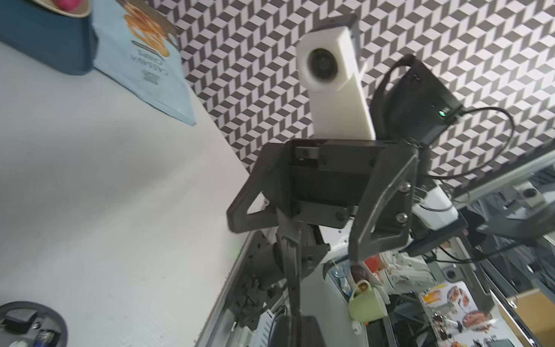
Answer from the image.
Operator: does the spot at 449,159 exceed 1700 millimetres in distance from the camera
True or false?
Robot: false
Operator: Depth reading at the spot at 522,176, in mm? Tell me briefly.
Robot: I'd estimate 660 millimetres.
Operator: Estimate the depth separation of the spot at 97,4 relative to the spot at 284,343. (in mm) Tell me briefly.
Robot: I'd say 356 millimetres.
